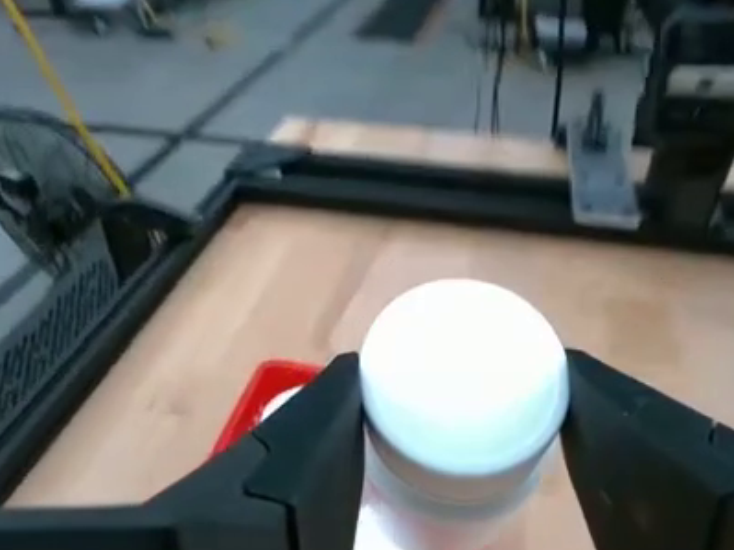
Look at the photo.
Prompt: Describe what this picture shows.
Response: A black gripper holds a white object above a light wooden table with a black frame, with a red container partly visible behind it and a grey floor in the background.

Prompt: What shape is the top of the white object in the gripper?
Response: The top of the white object is round.

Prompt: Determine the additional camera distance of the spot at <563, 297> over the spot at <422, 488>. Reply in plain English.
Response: The difference in camera distance, the spot at <563, 297> minus the spot at <422, 488>, is 31.7 centimeters.

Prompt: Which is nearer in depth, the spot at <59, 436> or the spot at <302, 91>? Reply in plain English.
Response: In the depth comparison of the spot at <59, 436> and the spot at <302, 91>, the closer one is the spot at <59, 436>.

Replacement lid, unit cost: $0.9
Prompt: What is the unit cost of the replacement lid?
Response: The replacement lid costs $0.9 per unit.

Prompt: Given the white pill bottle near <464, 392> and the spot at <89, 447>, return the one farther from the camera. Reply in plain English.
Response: In this photo, of the white pill bottle near <464, 392> and the spot at <89, 447>, the more distant one is the spot at <89, 447>.

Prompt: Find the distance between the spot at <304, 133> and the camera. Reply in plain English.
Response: In this image, the depth of the spot at <304, 133> is roughly 62.4 centimeters.

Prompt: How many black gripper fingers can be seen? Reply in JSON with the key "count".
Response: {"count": 2}

